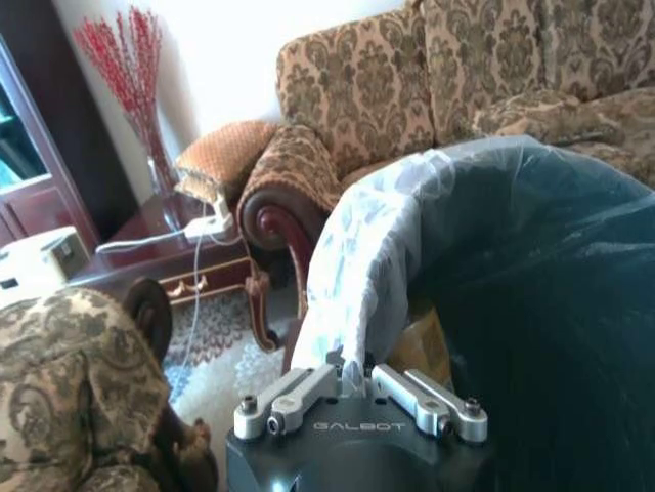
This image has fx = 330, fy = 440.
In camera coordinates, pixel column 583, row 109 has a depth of 129 centimetres.
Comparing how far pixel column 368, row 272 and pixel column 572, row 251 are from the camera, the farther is pixel column 572, row 251.
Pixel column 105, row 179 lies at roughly 196 centimetres from the camera.
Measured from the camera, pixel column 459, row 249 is 28 centimetres away.
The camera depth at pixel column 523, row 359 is 29 centimetres.
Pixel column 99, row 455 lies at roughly 79 centimetres from the camera.
